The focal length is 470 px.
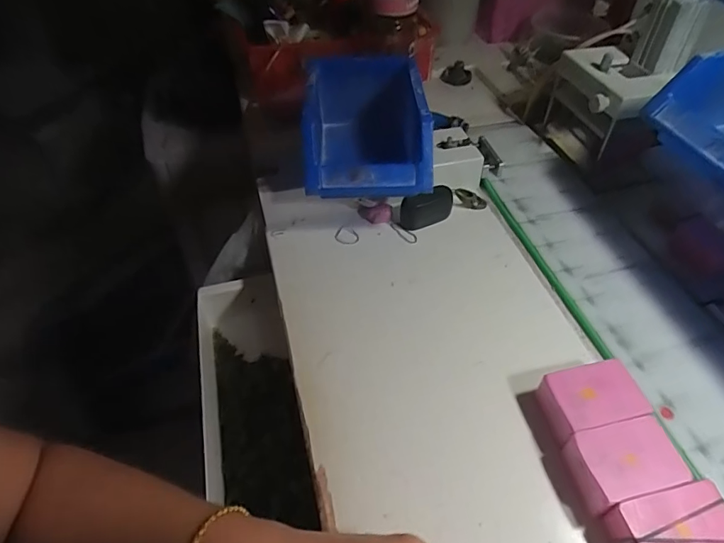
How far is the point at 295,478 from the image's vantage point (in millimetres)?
450

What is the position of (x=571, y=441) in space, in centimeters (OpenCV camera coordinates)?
(15.3, 12.4, 33.2)

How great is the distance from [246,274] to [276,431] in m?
0.17

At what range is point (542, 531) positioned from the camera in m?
0.31

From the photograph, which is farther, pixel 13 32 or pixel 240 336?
pixel 13 32

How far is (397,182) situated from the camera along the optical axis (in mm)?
445

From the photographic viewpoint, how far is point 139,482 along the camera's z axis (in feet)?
1.07

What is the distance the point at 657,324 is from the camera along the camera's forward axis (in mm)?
412

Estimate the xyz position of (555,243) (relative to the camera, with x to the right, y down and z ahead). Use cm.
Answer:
(20.8, -3.0, 49.0)

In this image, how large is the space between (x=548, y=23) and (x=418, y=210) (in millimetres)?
598

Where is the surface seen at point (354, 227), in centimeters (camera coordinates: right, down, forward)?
(-0.7, -4.9, 52.5)

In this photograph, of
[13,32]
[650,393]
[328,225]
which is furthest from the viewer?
[13,32]

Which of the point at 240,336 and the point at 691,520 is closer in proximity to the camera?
the point at 691,520

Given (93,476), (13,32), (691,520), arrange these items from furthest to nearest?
1. (13,32)
2. (93,476)
3. (691,520)

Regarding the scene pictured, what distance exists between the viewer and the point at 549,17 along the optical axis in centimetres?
83.7

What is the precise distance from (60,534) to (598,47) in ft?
2.27

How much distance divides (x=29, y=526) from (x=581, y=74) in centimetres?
68.9

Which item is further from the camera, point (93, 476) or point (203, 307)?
point (203, 307)

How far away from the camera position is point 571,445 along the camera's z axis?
33.2 cm

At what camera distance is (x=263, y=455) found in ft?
1.52

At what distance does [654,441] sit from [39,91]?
4.126 feet

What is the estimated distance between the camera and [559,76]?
1.949ft

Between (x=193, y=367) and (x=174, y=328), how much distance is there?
1.366ft
